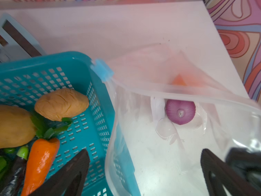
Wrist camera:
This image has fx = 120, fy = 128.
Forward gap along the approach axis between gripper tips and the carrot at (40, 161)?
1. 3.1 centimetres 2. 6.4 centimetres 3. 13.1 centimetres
2
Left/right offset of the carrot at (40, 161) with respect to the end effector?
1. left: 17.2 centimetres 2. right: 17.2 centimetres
1
